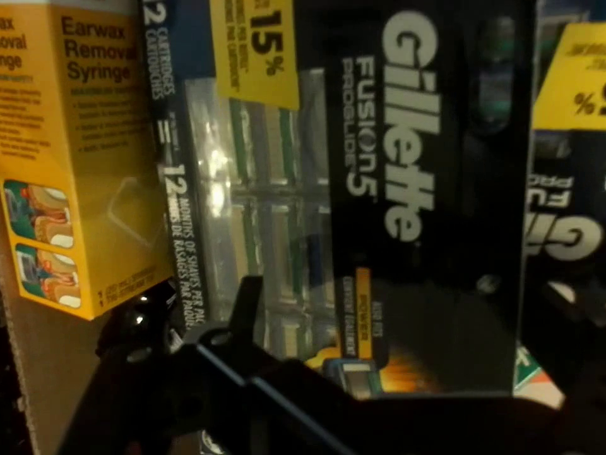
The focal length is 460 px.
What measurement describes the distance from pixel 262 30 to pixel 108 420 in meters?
0.120

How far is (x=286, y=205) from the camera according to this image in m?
0.167

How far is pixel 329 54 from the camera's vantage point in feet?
0.473

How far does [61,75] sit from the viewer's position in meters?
0.151

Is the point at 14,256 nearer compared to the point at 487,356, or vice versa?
the point at 487,356

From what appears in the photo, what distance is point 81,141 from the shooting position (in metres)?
0.162

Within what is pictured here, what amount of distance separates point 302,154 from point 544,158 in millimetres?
78

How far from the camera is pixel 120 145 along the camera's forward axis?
0.175m

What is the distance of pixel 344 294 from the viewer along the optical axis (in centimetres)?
16.7

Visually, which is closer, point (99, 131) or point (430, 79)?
point (430, 79)

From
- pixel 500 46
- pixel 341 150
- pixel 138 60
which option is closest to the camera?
pixel 500 46

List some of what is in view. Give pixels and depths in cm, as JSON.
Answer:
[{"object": "black Gillette pack", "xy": [454, 158], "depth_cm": 14.0}, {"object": "yellow earwax syringe box", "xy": [106, 126], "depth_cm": 16.9}]

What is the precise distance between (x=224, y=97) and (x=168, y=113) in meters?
0.024

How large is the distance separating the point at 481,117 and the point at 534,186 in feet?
0.114

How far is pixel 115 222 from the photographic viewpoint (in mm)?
181

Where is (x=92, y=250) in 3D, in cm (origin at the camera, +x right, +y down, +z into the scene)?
(-7.9, 0.9, 17.5)

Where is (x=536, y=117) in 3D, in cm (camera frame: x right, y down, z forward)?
(7.3, -3.4, 14.4)

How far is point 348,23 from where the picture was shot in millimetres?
139
